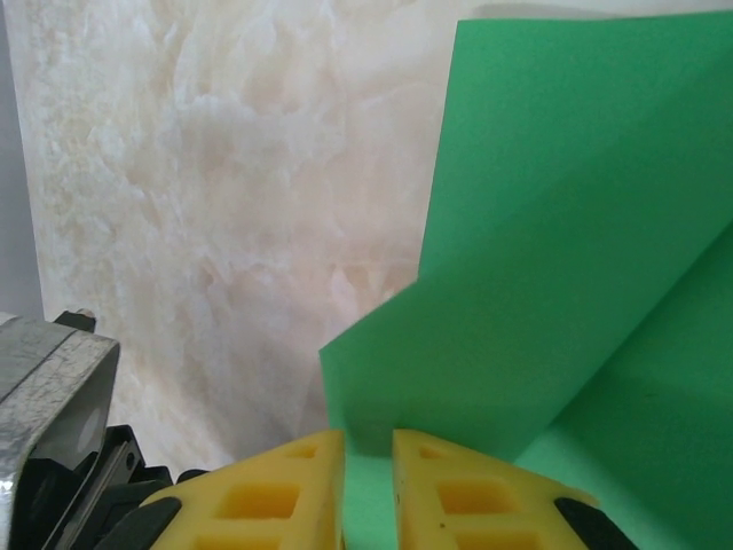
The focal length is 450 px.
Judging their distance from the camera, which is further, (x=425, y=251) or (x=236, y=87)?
(x=236, y=87)

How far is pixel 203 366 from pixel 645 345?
0.190 m

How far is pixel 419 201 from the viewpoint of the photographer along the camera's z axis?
0.384ft

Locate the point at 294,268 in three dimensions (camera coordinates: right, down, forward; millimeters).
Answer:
(-25, -4, 157)

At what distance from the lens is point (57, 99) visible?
328mm

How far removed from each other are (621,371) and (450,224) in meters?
0.048

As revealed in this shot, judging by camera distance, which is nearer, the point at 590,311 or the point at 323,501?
the point at 323,501

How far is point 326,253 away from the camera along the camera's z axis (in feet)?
0.474

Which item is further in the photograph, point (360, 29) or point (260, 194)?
point (260, 194)

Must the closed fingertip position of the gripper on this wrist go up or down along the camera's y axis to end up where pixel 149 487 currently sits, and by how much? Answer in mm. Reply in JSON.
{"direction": "down", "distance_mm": 34}

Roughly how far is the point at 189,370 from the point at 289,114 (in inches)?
5.67

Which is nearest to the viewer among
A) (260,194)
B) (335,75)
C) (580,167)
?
(580,167)

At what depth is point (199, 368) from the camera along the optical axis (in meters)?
0.219

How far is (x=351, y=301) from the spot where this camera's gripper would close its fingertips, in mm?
55

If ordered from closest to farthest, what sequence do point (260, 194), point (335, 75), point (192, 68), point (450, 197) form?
1. point (450, 197)
2. point (335, 75)
3. point (260, 194)
4. point (192, 68)

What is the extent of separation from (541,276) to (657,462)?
1.58 inches

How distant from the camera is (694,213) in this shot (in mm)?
74

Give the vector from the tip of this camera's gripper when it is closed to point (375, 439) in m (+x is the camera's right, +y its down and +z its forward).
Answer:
(0.001, 0.000, 0.005)

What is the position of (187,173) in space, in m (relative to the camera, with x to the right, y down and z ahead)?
(-0.081, -0.048, 0.203)

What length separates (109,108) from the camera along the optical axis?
25.9 cm

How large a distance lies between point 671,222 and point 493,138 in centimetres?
3.9

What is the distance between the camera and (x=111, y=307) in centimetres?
30.3

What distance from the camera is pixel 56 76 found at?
0.323 meters

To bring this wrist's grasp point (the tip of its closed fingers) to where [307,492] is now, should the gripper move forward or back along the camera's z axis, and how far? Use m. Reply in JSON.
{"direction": "back", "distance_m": 0.028}

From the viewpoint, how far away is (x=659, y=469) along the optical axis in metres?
0.083

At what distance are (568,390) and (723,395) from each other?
2.5cm

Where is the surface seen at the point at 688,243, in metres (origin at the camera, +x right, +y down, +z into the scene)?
(0.054, -0.006, 0.075)
